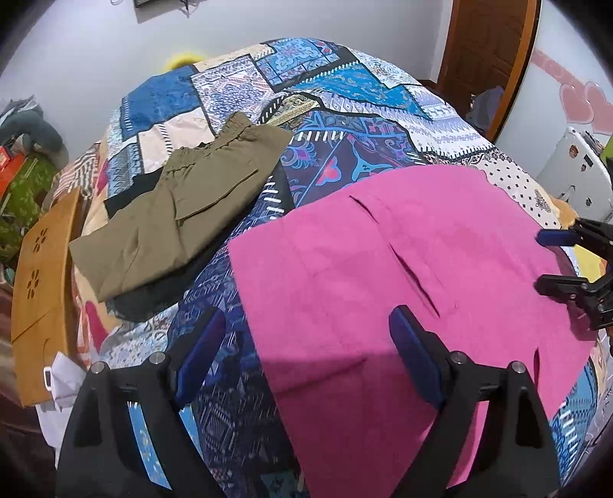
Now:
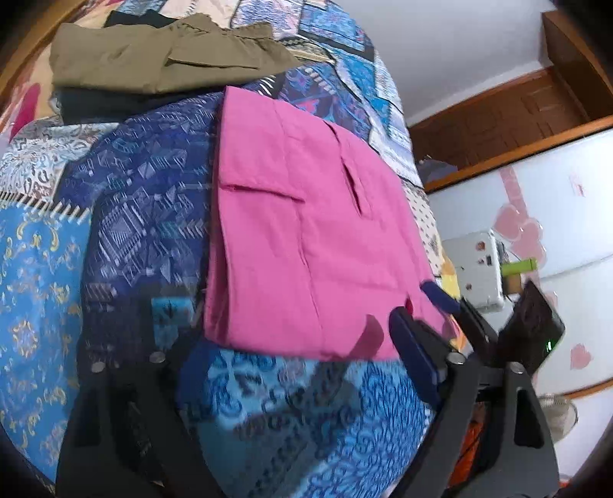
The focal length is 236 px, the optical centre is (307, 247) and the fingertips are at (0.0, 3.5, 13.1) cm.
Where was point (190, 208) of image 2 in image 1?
[261, 398]
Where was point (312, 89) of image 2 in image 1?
[320, 151]
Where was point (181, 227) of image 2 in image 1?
[260, 415]
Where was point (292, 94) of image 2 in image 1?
[303, 177]
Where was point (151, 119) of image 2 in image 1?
[198, 295]
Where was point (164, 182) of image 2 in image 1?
[230, 377]
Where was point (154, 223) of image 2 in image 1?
[239, 416]
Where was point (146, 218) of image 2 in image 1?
[231, 413]
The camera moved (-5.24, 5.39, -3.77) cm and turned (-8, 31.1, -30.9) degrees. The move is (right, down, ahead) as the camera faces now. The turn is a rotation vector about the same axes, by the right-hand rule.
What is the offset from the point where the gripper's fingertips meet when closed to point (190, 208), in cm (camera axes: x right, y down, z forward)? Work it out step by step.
Same point in image 1: (261, 398)
Lens distortion: too large to triangulate
Estimated depth ≈ 12.4 cm
Right of the camera ≈ -6.8 cm
Down from the camera ≈ -2.3 cm
Offset = (right, down, depth) - fingertips = (-6.8, -2.3, 12.4) - (0.0, 3.5, 13.1) = (-6.8, -5.8, -0.7) cm
Would closing now pinch that exact spot? no
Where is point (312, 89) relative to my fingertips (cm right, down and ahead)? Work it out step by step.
Same point in image 1: (320, 151)
Lens distortion: large, but it has little effect on this depth
Without the rotation = (320, 151) rotated by (8, -31.1, 30.9) degrees = (253, 90)
Disparity in x = 253 - 312 = -59 px
Pixels from centre = 253 - 307 = -54 px
Depth = (focal length × move right - pixels from centre × move ahead) / disparity = (236 × (-5.24) - (-54) × (-3.77)) / (-59) = (-1236.64 - 203.58) / (-59) = -1440.22 / (-59) = 24.4 cm
Right of the camera ≈ 0.6 cm
Down from the camera ≈ -19.5 cm
Offset = (right, down, depth) - fingertips = (0.6, -19.5, 24.4) - (0.0, 3.5, 13.1) = (0.6, -23.0, 11.3) cm
Would closing now pinch that exact spot? no
